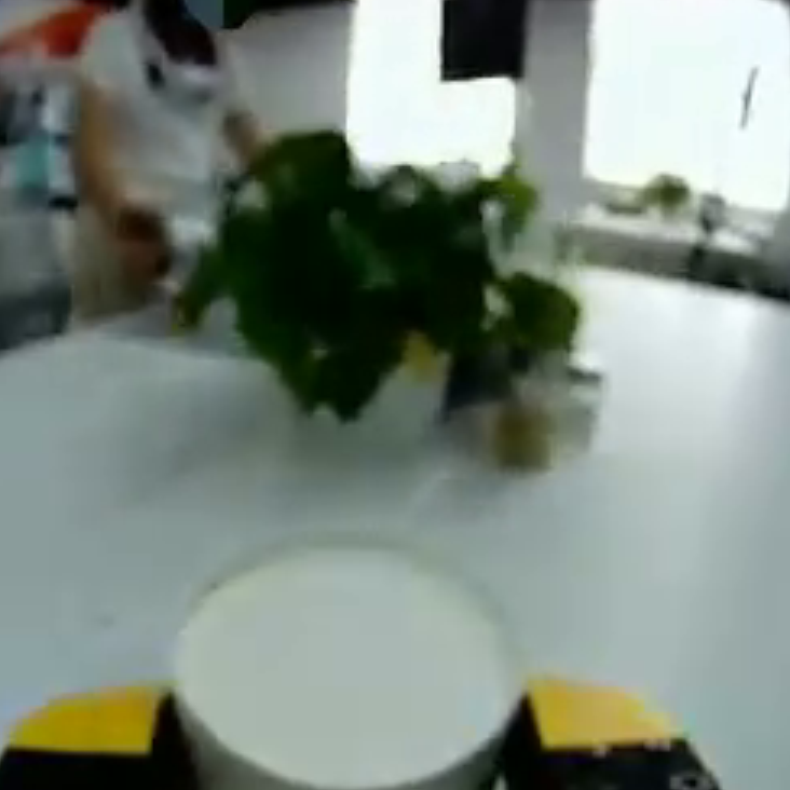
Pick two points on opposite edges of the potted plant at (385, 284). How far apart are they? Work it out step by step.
Real span ≈ 37.2 cm
Edge pixels: (203, 248), (577, 323)
Apparent span = sqrt((577 - 203)^2 + (323 - 248)^2) = 381 px
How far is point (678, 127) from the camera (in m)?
4.358
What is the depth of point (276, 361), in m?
0.661
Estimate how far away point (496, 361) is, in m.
0.669
